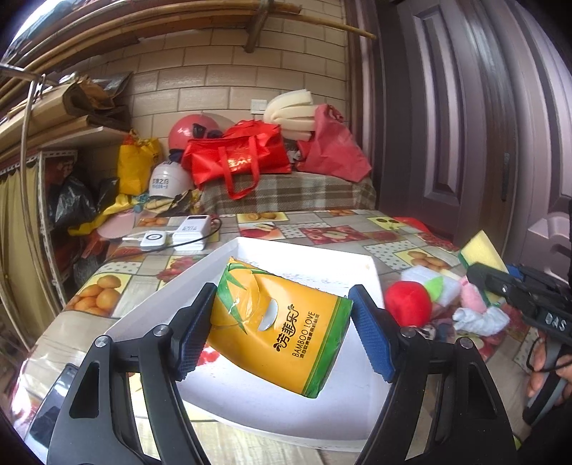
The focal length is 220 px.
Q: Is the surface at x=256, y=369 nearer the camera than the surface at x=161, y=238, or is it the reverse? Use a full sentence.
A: For the surface at x=256, y=369 versus the surface at x=161, y=238, closer to the camera is the surface at x=256, y=369.
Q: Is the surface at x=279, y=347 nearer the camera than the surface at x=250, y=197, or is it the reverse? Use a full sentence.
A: For the surface at x=279, y=347 versus the surface at x=250, y=197, closer to the camera is the surface at x=279, y=347.
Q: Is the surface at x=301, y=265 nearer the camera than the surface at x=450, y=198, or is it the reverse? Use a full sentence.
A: For the surface at x=301, y=265 versus the surface at x=450, y=198, closer to the camera is the surface at x=301, y=265.
